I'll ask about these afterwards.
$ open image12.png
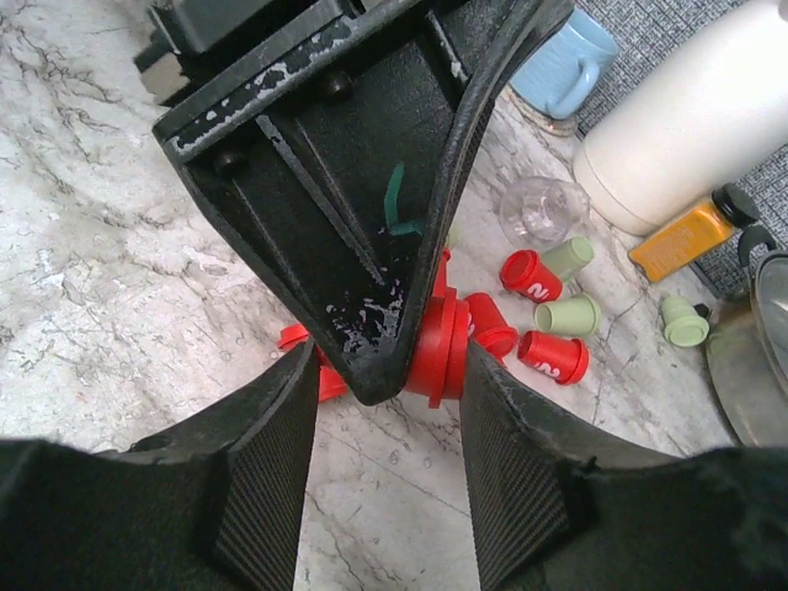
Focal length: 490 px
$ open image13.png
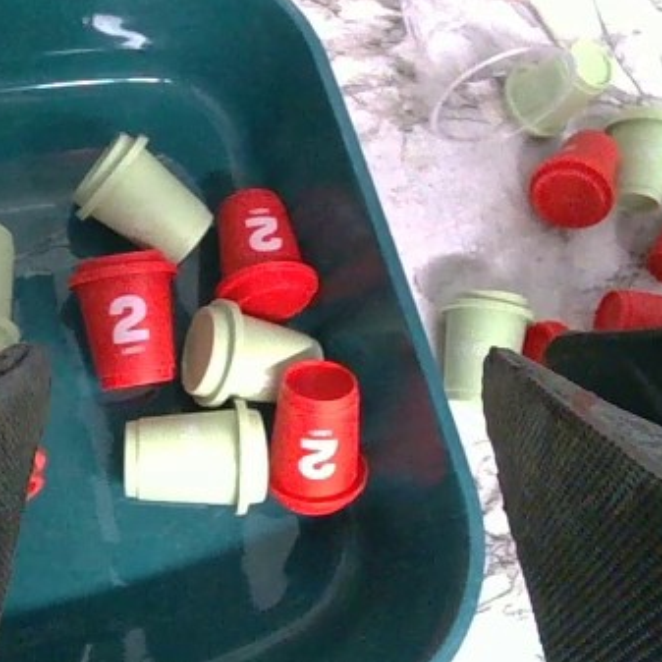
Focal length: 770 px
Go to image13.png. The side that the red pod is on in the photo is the left.
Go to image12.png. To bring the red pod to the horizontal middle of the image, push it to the left.
